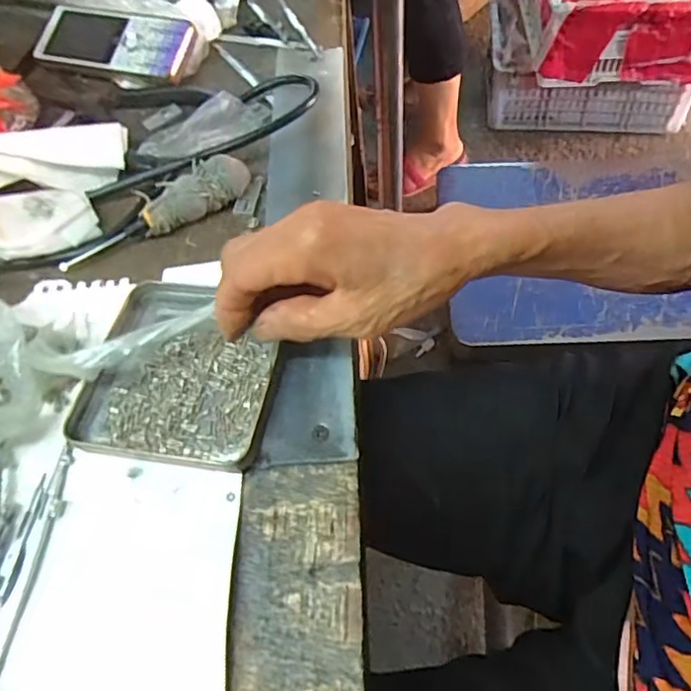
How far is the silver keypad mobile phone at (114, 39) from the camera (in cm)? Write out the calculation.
Edge pixels: (40, 36), (196, 52)
Physical span parallel to the image plane ~ 12.4 cm
Span in the image = sqrt((196 - 40)**2 + (52 - 36)**2) = 157 px
Focal length ~ 590 px
Distance from the camera = focal length * physical span / span in the image = 590 * 12.4 / 157 = 46.6 cm
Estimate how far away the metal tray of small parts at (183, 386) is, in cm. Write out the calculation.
Edge pixels: (75, 400), (260, 433)
Physical span parallel to the image plane ~ 9.8 cm
Span in the image = sqrt((260 - 75)**2 + (433 - 400)**2) = 188 px
Distance from the camera = focal length * physical span / span in the image = 590 * 9.8 / 188 = 30.8 cm
